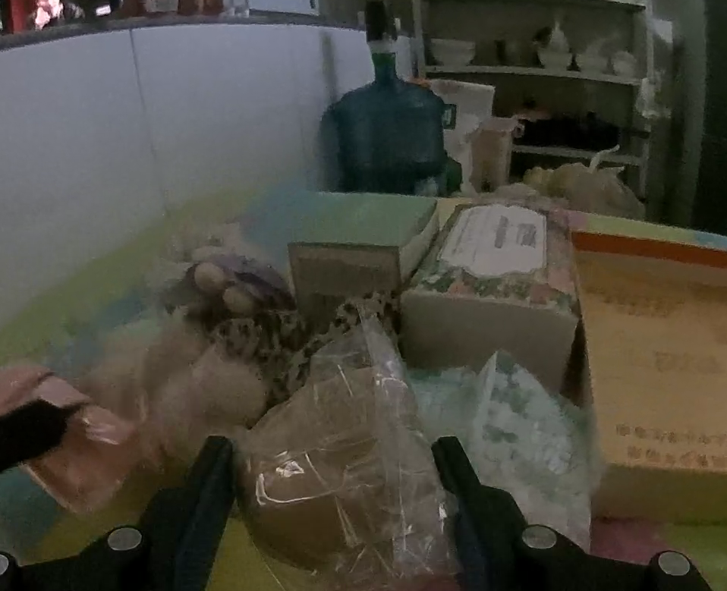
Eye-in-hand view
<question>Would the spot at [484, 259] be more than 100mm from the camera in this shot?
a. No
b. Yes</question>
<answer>b. Yes</answer>
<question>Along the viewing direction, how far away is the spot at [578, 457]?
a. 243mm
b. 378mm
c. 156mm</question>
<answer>c. 156mm</answer>
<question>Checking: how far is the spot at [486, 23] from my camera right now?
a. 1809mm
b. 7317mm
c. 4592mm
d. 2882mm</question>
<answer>a. 1809mm</answer>
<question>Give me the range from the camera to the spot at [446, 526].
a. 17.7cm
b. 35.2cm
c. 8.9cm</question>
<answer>c. 8.9cm</answer>
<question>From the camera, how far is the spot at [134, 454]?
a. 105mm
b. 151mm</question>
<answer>b. 151mm</answer>
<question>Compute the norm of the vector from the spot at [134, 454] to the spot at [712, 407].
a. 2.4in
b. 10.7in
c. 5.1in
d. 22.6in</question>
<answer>b. 10.7in</answer>
